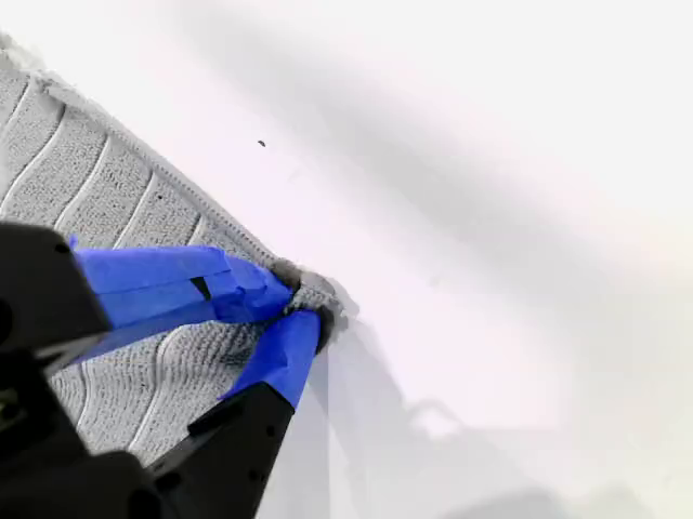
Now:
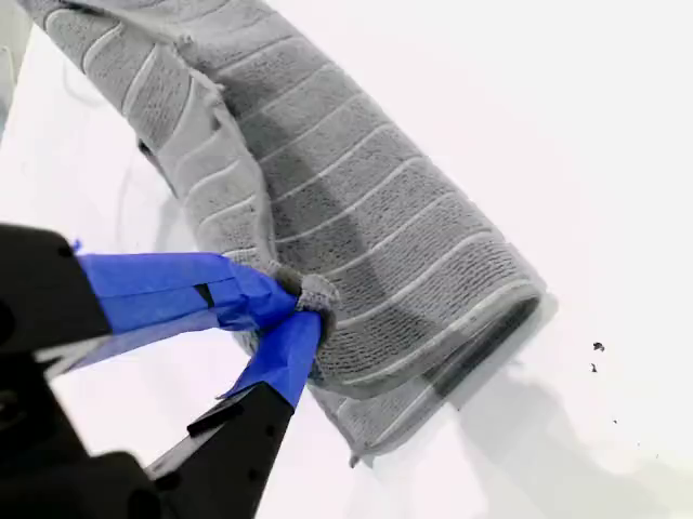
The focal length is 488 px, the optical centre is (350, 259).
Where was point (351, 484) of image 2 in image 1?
out of view
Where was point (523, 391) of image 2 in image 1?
out of view
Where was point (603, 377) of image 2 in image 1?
out of view
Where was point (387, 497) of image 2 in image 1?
out of view
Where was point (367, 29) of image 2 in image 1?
out of view
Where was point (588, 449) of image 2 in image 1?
out of view
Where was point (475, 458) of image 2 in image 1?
out of view
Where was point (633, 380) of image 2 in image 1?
out of view
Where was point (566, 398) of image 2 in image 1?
out of view
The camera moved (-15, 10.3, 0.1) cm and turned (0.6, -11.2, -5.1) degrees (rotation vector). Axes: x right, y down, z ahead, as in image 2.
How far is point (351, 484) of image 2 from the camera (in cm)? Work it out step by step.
In image 1: out of view, so can't triangulate
Depth by eye ≈ 26.6 cm
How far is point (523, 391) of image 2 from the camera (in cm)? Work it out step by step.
In image 1: out of view, so can't triangulate
Depth by eye ≈ 20.8 cm
